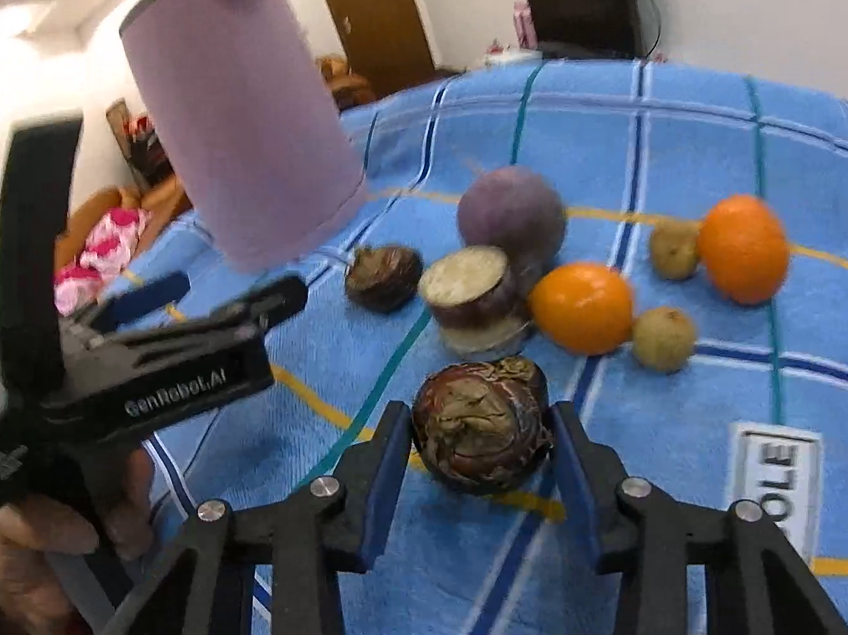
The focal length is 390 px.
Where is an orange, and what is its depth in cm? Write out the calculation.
Pixel: (580, 305)
Opposite edges: (529, 308), (632, 308)
Span in pixels = 632 - 529 = 103 px
True span: about 4.0 cm
Distance = focal length * true span / span in pixels = 390 * 4.0 / 103 = 15.1 cm
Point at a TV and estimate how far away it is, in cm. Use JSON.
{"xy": [584, 8], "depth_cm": 131.6}
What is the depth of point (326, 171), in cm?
25.0
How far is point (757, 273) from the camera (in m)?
0.129
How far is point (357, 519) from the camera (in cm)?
6.9
